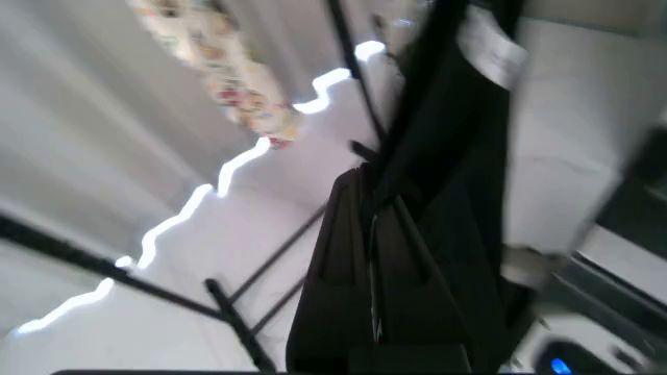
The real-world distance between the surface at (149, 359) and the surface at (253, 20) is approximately 118.6 cm.
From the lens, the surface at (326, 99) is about 148.9 cm away.
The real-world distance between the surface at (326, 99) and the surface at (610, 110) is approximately 101.1 cm.
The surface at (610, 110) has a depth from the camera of 107.0 cm.
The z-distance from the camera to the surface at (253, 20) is 119.0 cm.
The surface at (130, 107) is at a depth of 110.2 cm.
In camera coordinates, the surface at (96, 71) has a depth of 99.1 cm.
